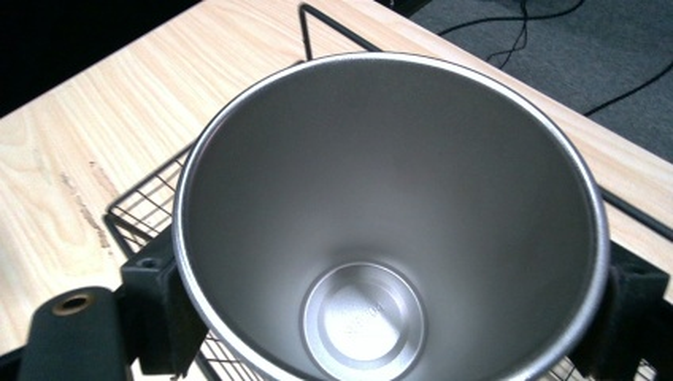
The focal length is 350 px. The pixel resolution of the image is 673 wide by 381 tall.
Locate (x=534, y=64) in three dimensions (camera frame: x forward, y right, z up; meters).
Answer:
(1.170, 0.676, 0.430)

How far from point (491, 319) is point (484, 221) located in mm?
25

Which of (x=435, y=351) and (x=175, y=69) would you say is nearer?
(x=435, y=351)

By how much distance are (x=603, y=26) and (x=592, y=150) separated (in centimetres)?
134.7

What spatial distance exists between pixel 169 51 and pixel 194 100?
81mm

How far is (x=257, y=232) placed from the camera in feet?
0.306

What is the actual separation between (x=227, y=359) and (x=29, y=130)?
0.294 metres

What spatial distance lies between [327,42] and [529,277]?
1.030 ft

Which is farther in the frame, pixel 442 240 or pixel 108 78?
pixel 108 78

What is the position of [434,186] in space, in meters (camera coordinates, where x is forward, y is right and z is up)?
(0.099, 0.028, 0.001)

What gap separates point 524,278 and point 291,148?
0.065 meters

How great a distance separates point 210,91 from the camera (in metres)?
0.324

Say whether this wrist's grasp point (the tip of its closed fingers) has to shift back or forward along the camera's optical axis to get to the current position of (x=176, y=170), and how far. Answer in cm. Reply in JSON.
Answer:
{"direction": "forward", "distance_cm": 17.5}

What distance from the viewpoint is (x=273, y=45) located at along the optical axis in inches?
13.58

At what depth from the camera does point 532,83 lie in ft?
3.715

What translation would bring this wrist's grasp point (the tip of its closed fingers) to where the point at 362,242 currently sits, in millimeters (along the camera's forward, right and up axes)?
(16, 1, -13)

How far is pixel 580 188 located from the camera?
6.6cm

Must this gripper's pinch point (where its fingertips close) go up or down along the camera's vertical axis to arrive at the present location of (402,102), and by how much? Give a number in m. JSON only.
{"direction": "up", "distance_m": 0.029}

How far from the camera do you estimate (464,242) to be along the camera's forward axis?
0.327ft

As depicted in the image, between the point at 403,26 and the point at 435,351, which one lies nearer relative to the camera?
the point at 435,351

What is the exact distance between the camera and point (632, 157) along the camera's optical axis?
25.4 cm

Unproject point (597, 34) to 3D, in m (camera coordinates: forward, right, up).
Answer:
(1.209, 0.923, 0.552)

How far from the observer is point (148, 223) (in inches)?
10.42

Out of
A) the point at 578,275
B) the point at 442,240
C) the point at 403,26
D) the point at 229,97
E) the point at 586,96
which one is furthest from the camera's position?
the point at 586,96

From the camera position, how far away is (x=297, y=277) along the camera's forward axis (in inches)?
4.63

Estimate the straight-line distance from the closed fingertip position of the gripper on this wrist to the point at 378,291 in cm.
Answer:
3.6

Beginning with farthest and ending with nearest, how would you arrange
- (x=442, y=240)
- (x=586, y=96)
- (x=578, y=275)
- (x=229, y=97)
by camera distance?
1. (x=586, y=96)
2. (x=229, y=97)
3. (x=442, y=240)
4. (x=578, y=275)
